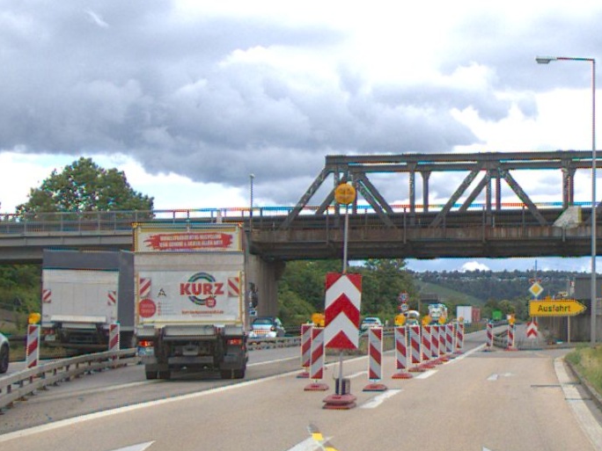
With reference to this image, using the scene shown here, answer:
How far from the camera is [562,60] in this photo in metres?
56.1

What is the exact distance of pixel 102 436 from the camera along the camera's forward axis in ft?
59.7

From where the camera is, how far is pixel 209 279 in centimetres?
3293

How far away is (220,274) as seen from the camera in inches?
1297

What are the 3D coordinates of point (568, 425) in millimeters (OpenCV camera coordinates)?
(3885, 2753, 20273)

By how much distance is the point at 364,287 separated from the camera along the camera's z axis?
23.7 meters

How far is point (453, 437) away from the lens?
18180 mm

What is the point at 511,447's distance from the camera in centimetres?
1680

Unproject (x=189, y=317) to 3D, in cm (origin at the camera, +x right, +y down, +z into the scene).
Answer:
(-252, 201, 3288)

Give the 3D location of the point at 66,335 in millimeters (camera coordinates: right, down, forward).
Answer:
(-7546, 3421, 47168)

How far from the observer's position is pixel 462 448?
16.6m

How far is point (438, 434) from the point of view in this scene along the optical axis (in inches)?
729
